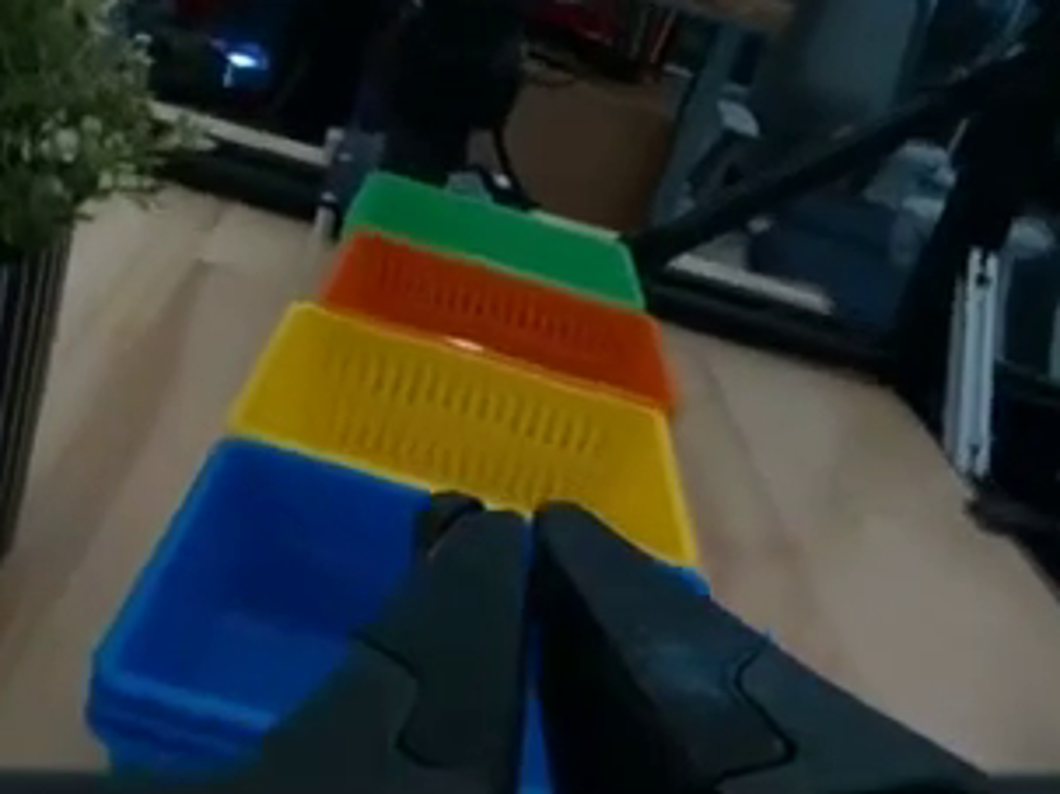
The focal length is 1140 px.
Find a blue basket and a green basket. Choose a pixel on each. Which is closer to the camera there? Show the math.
Blue basket: pixel (278, 564), depth ~ 31.2 cm
Green basket: pixel (557, 257), depth ~ 59.3 cm
Depths: 31.2 < 59.3
Closer to the camera: blue basket
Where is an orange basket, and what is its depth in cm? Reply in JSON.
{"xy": [411, 288], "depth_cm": 51.9}
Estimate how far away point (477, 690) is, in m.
0.069
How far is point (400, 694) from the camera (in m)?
0.068
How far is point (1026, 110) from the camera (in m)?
0.688
